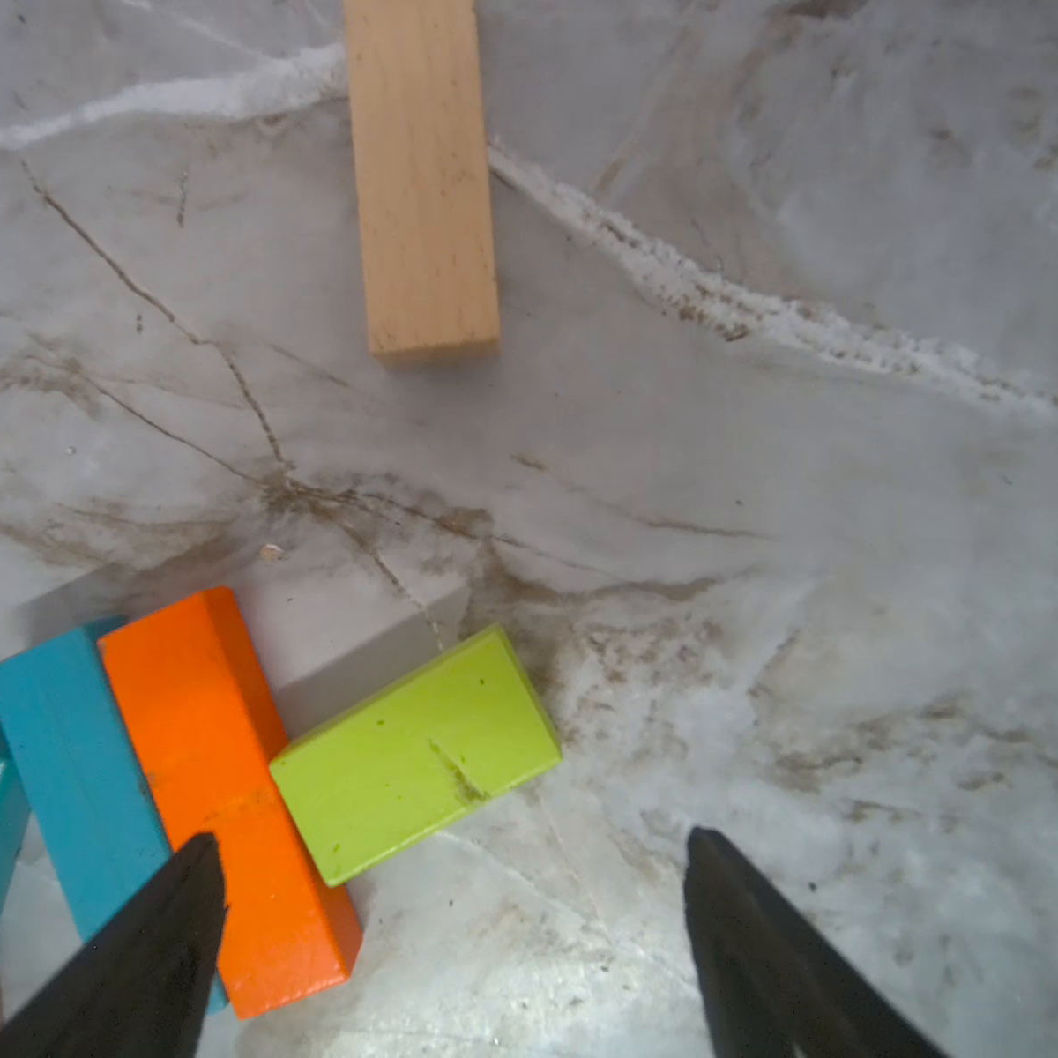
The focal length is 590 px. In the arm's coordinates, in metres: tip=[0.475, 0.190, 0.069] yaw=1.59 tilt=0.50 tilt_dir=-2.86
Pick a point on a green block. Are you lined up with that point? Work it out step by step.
Green block: pixel (449, 740)
Where the gripper would land: (483, 778)
Error right in the image ≈ -0.008 m
Error up in the image ≈ 0.007 m
Image right, in the arm's axes = (cos(yaw), sin(yaw)) = (cos(1.59), sin(1.59)) = (-0.019, 1.000)
Image up, in the arm's axes = (-sin(yaw), cos(yaw)) = (-1.000, -0.019)
Move = error right × image right + error up × image up = -0.008 × (-0.019, 1.000) + 0.007 × (-1.000, -0.019) = (-0.007, -0.008) m
New position = tip + move = (0.475, 0.190) + (-0.007, -0.008) = (0.468, 0.182) m
Length of the move = √((-0.007)² + (-0.008)²) = 0.011 m
Lined up (within 0.02 m)? 0.011 < 0.02, so yes
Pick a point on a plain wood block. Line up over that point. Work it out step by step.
Plain wood block: pixel (413, 63)
Where the gripper would land: (483, 778)
Error right in the image ≈ -0.016 m
Error up in the image ≈ 0.144 m
Image right, in the arm's axes = (cos(yaw), sin(yaw)) = (cos(1.59), sin(1.59)) = (-0.019, 1.000)
Image up, in the arm's axes = (-sin(yaw), cos(yaw)) = (-1.000, -0.019)
Move = error right × image right + error up × image up = -0.016 × (-0.019, 1.000) + 0.144 × (-1.000, -0.019) = (-0.144, -0.019) m
New position = tip + move = (0.475, 0.190) + (-0.144, -0.019) = (0.331, 0.171) m
Length of the move = √((-0.144)² + (-0.019)²) = 0.145 m
Lined up to begin with (within 0.02 m)? 0.145 ≥ 0.02, so no
